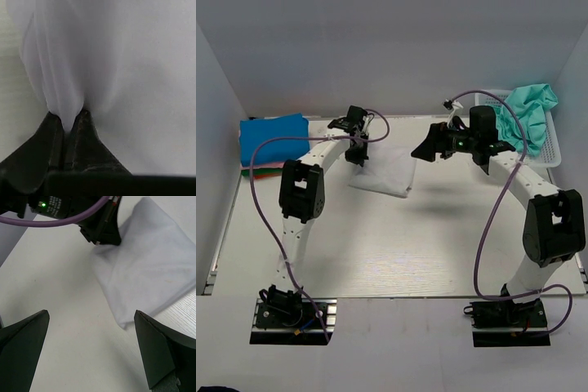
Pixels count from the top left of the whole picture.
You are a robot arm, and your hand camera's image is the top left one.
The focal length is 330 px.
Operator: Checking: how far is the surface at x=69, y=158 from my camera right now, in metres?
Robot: 0.092 metres
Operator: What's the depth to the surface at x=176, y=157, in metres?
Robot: 0.173 metres
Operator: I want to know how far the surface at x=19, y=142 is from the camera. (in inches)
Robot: 6.6 inches
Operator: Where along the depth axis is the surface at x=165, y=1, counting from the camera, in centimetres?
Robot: 13.6 centimetres
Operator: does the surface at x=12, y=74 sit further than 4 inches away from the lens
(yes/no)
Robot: Yes
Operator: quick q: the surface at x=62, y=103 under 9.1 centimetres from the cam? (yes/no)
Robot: No
